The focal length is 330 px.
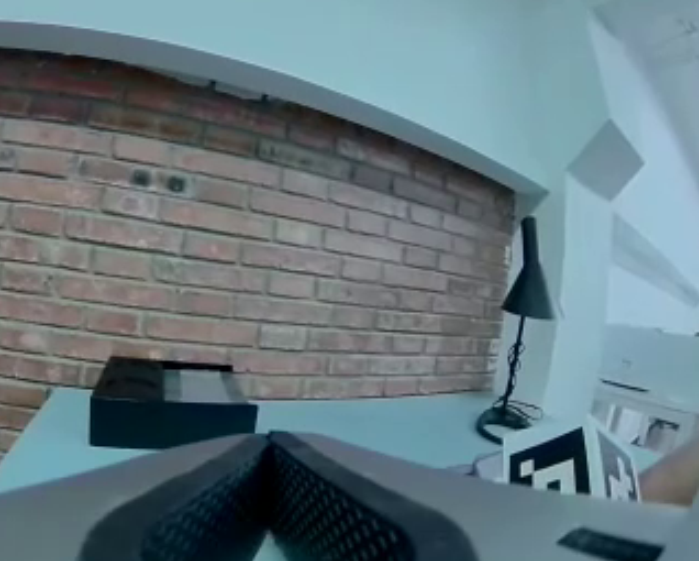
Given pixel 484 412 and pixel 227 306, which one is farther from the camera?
pixel 484 412

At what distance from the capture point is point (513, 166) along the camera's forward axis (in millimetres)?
886

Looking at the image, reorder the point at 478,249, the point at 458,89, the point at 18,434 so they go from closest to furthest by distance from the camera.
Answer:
the point at 18,434, the point at 458,89, the point at 478,249

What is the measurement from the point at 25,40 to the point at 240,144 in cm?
47.4

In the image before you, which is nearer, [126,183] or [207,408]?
[207,408]

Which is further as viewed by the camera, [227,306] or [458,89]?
[458,89]

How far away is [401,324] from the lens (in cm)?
86.6

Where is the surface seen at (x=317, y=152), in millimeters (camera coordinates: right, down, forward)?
(-65, -289, 719)

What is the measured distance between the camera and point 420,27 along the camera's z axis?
70.2 cm

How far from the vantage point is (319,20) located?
1.849ft

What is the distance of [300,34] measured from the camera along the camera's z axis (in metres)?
0.543

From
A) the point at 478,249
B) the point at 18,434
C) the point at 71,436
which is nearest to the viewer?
the point at 71,436

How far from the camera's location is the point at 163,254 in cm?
56.2

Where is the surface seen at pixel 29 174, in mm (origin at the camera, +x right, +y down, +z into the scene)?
(-576, -198, 413)

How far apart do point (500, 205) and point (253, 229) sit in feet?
2.669

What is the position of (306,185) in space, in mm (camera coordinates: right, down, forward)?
(-90, -209, 709)

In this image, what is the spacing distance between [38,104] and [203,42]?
1.149 feet

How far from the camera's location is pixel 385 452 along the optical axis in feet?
1.816

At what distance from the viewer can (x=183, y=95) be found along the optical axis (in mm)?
556

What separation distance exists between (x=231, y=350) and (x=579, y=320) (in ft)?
3.422

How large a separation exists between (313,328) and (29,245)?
0.608 m

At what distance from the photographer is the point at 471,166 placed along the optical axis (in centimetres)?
88.7

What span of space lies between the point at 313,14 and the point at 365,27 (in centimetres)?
12.6
